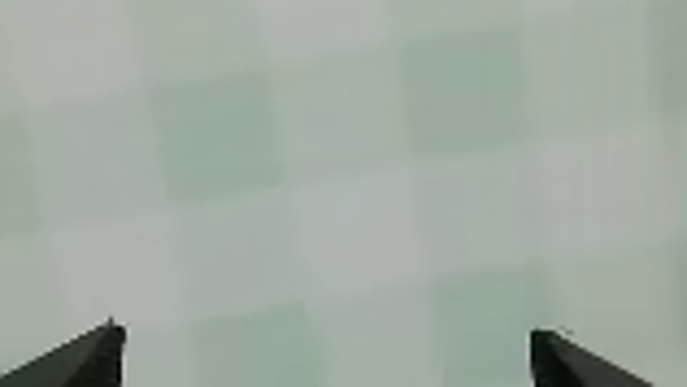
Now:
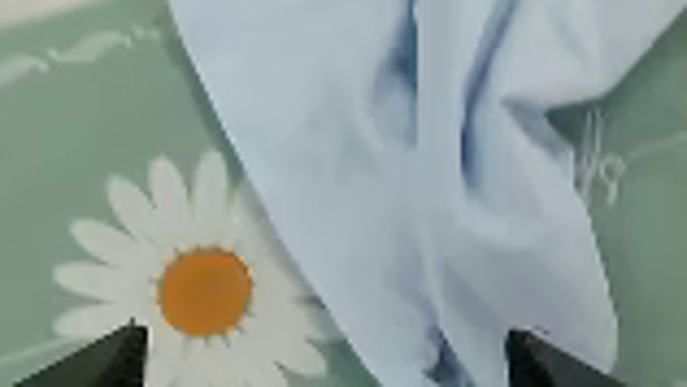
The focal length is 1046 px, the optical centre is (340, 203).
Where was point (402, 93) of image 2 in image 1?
out of view
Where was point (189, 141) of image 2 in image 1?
out of view
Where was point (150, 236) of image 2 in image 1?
out of view
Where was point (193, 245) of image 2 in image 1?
out of view
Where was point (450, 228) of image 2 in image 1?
out of view
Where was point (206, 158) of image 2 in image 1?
out of view
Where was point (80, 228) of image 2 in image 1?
out of view
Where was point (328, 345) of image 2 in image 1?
out of view
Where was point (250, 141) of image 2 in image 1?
out of view
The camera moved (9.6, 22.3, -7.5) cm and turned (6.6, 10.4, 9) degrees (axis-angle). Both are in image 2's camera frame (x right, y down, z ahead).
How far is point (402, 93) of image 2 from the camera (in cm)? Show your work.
Same point in image 1: out of view, so can't triangulate
Estimated depth ≈ 44.3 cm
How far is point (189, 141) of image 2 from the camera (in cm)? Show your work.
Same point in image 1: out of view, so can't triangulate
Estimated depth ≈ 42.4 cm
